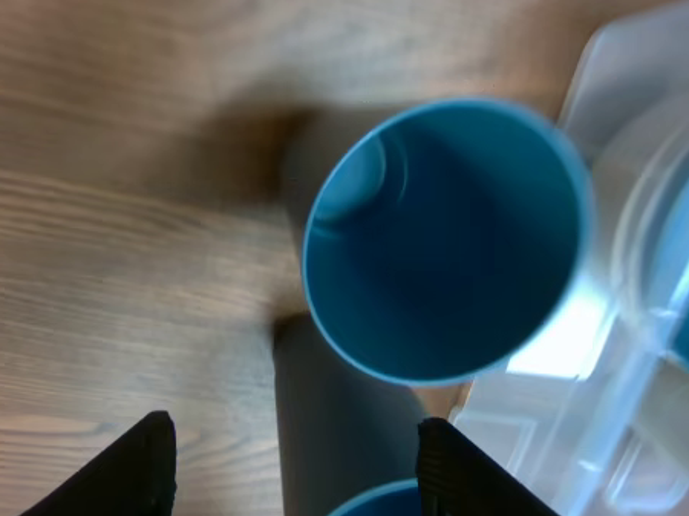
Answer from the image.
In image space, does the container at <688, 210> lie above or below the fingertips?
The container at <688, 210> appears above the fingertips in the photo.

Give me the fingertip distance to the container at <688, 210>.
Close to 8.0 inches.

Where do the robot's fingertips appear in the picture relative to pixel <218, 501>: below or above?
The robot's fingertips appear above pixel <218, 501> in the picture.

